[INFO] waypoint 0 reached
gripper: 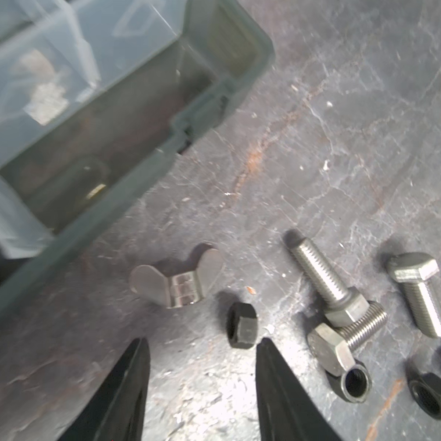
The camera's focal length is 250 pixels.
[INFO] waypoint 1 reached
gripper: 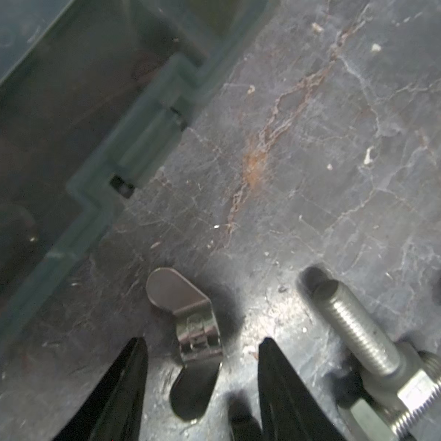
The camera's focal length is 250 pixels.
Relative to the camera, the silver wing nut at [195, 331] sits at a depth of 10.3cm.
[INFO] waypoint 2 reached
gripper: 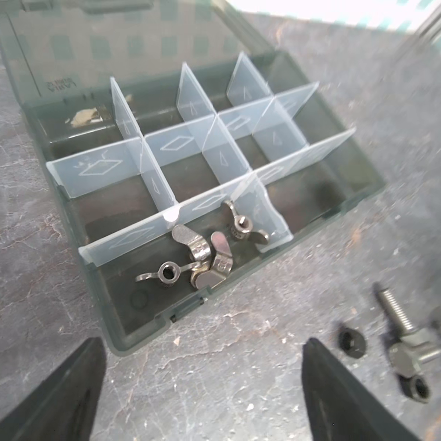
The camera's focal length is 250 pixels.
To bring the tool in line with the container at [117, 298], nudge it left.
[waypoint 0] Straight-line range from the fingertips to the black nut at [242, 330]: 4.5cm.
